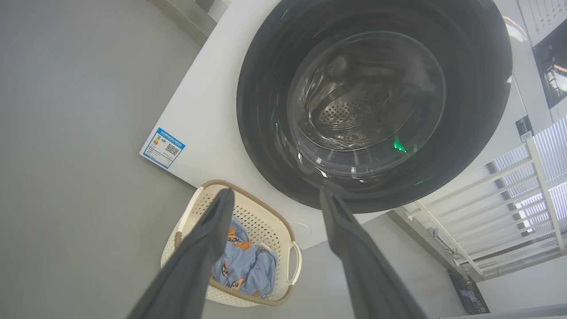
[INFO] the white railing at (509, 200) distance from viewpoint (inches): 60.6
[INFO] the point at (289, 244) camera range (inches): 22.6
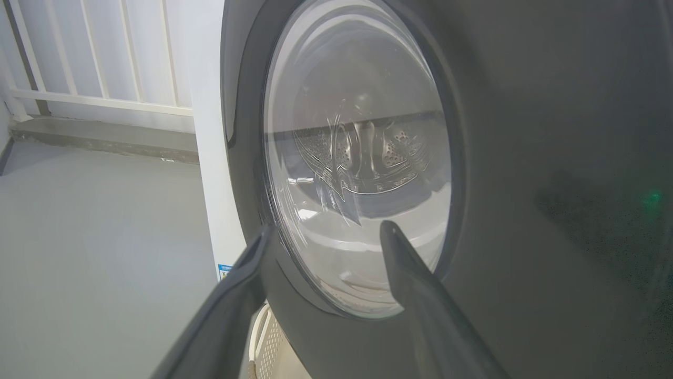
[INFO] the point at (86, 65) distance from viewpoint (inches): 44.7
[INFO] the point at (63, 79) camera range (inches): 45.6
